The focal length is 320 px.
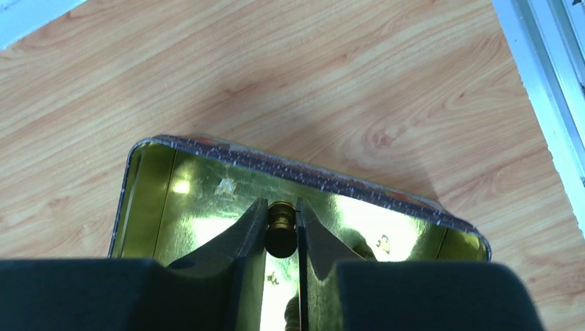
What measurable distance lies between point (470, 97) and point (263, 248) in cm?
14.6

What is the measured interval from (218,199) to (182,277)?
6.16 inches

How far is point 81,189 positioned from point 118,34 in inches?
4.07

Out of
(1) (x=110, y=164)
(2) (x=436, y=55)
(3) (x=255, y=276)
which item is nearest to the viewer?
(3) (x=255, y=276)

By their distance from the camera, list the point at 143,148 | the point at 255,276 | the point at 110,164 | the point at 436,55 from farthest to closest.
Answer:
the point at 110,164, the point at 436,55, the point at 143,148, the point at 255,276

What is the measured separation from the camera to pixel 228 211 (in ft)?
0.646

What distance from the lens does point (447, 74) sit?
0.579ft

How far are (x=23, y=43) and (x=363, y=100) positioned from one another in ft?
0.706

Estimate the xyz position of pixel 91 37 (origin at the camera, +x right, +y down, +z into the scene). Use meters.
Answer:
(-0.124, -0.079, 0.194)

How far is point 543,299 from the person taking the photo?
188mm

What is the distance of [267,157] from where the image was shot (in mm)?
164

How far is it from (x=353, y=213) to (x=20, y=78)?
0.745 feet

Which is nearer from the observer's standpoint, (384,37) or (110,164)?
(384,37)

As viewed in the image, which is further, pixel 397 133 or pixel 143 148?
pixel 397 133

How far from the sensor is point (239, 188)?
194mm

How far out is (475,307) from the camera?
0.099ft

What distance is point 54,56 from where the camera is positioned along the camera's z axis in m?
0.198

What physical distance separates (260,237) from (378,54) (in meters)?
0.129

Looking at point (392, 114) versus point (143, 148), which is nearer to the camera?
point (143, 148)

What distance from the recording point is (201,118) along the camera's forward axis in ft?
0.636

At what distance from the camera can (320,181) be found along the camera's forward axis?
0.480 feet

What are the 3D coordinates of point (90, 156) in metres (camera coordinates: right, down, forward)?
(-0.131, -0.006, 0.205)

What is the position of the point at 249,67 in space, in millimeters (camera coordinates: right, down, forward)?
(-25, -58, 187)
